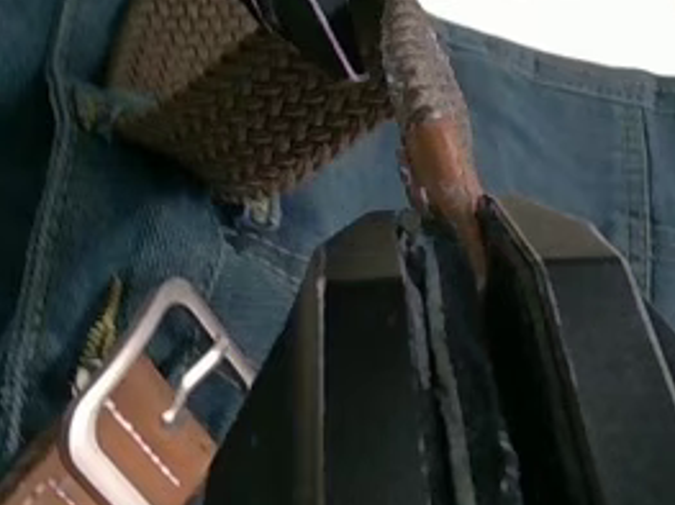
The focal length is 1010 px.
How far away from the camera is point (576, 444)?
0.061 m

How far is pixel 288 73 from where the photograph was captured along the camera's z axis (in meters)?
0.196

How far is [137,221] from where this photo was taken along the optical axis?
0.733 feet

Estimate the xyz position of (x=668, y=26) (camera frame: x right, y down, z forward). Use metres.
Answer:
(0.193, -0.131, 0.575)

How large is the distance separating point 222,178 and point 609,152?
0.223 m

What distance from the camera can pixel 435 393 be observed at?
6.9cm

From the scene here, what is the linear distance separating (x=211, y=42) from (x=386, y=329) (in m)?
0.177

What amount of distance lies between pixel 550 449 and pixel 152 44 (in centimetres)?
19.5

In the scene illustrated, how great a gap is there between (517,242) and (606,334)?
1.3 centimetres

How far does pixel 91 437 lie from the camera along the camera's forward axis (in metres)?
0.185

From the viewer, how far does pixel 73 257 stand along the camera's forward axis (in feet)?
0.692

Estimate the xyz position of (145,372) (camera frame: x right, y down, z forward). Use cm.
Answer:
(-3.7, 2.3, 19.8)

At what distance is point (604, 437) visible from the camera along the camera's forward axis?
6.1 cm

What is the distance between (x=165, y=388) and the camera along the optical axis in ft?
0.657

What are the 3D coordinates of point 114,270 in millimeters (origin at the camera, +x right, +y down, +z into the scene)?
(-47, 4, 215)

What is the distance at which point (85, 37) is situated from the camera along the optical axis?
0.241 m

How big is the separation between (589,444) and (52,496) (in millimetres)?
138

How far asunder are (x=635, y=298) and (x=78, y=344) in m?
0.150
